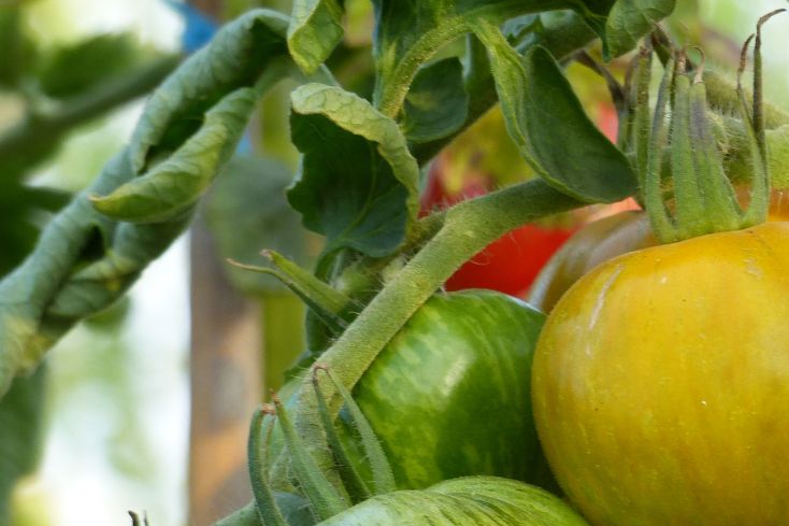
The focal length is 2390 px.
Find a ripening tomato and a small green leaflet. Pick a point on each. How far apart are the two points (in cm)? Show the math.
Ripening tomato: pixel (746, 410), depth ≈ 34.2 cm
Small green leaflet: pixel (554, 122), depth ≈ 36.7 cm
Difference across the image ≈ 5.3 cm
Depth difference = 36.7 - 34.2 = 2.5 cm
Distance = sqrt(difference across the image^2 + depth difference^2) = sqrt(5.3^2 + 2.5^2) = 5.9 cm
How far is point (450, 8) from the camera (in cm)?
36.3
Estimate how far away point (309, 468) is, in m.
0.350
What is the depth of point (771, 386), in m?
0.342
